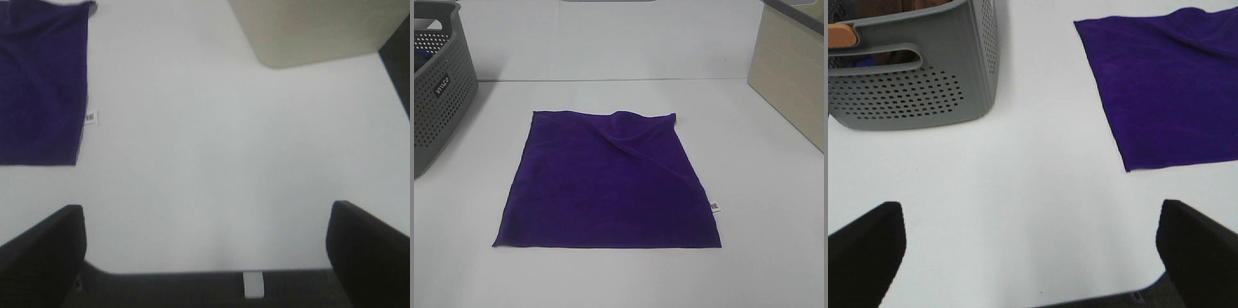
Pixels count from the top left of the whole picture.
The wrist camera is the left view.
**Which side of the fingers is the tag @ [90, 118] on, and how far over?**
14.5 cm left

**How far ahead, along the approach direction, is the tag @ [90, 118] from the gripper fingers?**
31.2 cm

